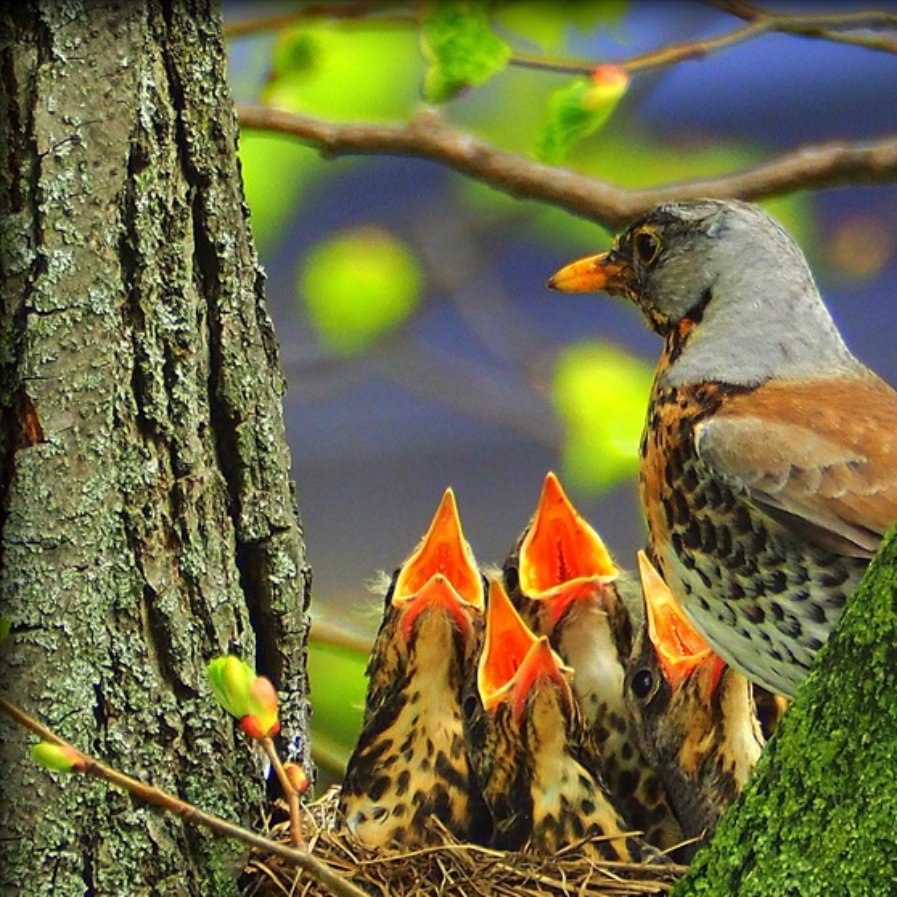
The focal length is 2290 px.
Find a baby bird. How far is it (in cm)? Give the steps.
Location: (587, 645)
Edge pixels: (545, 478), (658, 847)
Size in the image = √((658 - 545)² + (847 - 478)²) = 386 px
Actual size ≈ 10.2 cm
Depth = focal length · actual size / size in the image = 2290 · 10.2 / 386 = 60.5 cm
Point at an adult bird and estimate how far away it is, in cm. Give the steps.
Location: (756, 431)
Edge pixels: (698, 200), (809, 667)
Size in the image = √((809 - 698)² + (667 - 200)²) = 480 px
Actual size ≈ 11.4 cm
Depth = focal length · actual size / size in the image = 2290 · 11.4 / 480 = 54.4 cm
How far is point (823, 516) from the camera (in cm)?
52.8
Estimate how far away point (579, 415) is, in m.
0.711
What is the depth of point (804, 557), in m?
0.529
